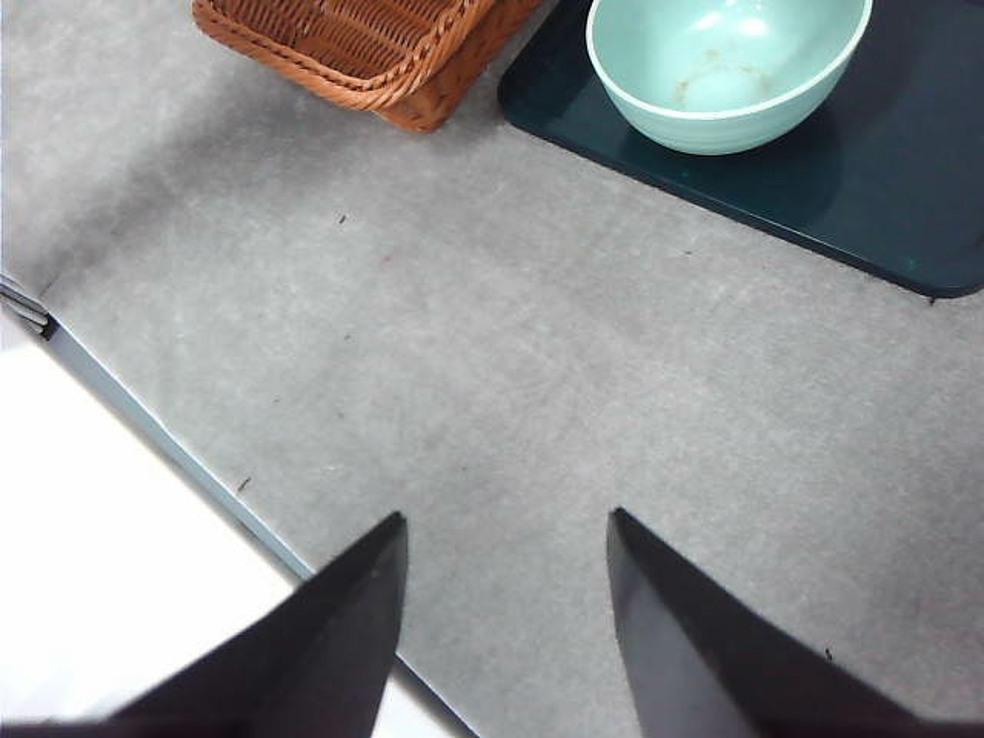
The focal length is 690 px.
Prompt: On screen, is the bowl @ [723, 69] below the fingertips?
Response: no

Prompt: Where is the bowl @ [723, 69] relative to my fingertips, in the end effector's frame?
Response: 0.113 meters to the right, then 0.085 meters up, then 0.288 meters forward

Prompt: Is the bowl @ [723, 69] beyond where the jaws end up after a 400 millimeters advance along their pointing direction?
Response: no

